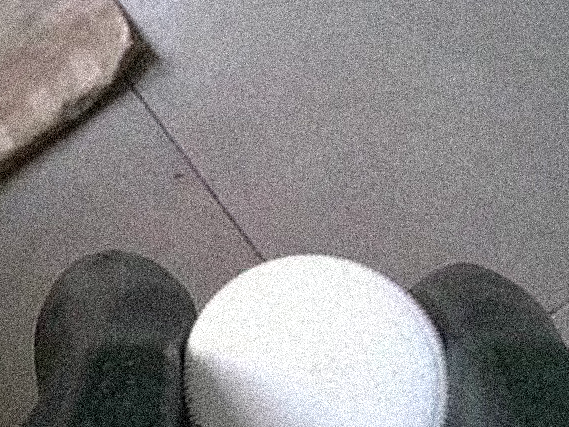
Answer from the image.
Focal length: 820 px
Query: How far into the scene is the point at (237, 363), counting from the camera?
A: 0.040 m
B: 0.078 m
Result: B: 0.078 m
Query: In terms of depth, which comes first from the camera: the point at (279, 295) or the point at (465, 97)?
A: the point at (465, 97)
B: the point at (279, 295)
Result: B: the point at (279, 295)
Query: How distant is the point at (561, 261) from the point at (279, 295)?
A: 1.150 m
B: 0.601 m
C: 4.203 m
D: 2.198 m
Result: B: 0.601 m
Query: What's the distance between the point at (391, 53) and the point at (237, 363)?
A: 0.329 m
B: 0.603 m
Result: B: 0.603 m
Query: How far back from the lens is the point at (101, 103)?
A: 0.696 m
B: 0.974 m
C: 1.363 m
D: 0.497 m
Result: A: 0.696 m
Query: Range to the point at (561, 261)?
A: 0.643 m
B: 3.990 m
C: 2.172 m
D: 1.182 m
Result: A: 0.643 m
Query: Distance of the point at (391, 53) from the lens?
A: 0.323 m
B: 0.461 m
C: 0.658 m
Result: C: 0.658 m
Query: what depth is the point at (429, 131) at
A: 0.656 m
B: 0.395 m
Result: A: 0.656 m
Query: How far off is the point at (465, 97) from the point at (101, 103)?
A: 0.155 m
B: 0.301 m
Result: B: 0.301 m
